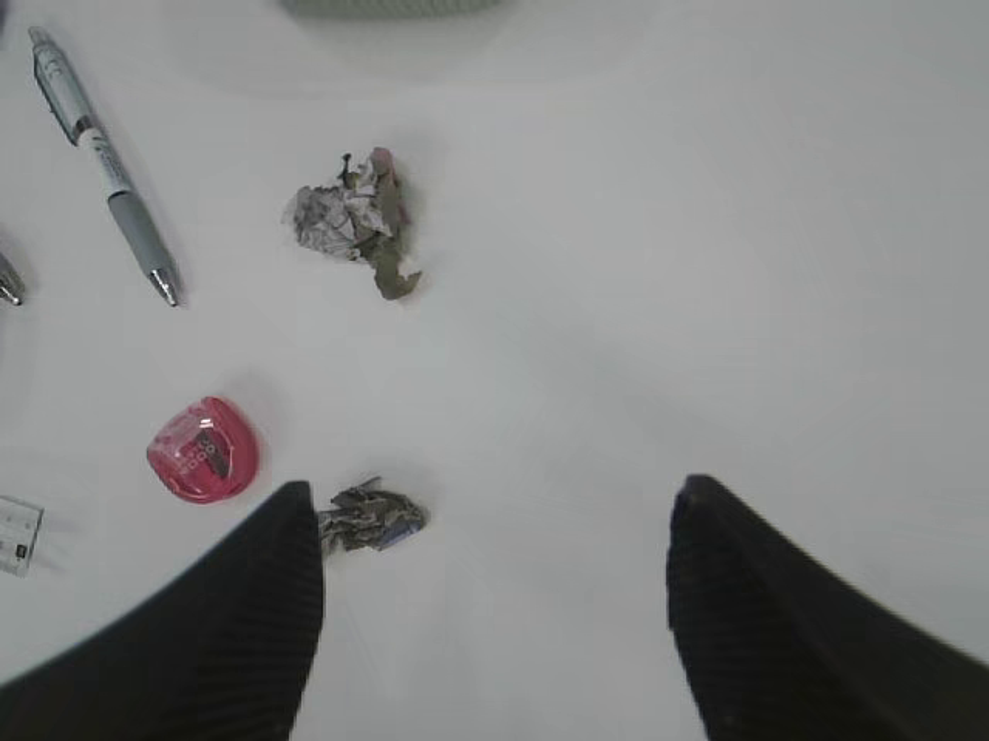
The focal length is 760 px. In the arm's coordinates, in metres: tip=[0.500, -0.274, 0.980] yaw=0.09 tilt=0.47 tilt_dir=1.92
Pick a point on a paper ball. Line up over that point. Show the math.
Paper ball: pixel (371, 513)
Where the gripper would land: (541, 413)
Offset right in the image ≈ -0.068 m
Offset up in the image ≈ -0.038 m
Image right, in the arm's axes = (cos(yaw), sin(yaw)) = (cos(0.09), sin(0.09)) = (0.996, 0.090)
Image up, in the arm's axes = (-sin(yaw), cos(yaw)) = (-0.090, 0.996)
Move = offset right * image right + offset up * image up = -0.068 * (0.996, 0.090) + (-0.038) * (-0.090, 0.996) = (-0.064, -0.044) m
Goal = tip + move = (0.500, -0.274) + (-0.064, -0.044) = (0.436, -0.318) m
Length of the move = sqrt((-0.064)^2 + (-0.044)^2) = 0.078 m
Already lined up (within 0.02 m)? 0.078 >= 0.02, so no
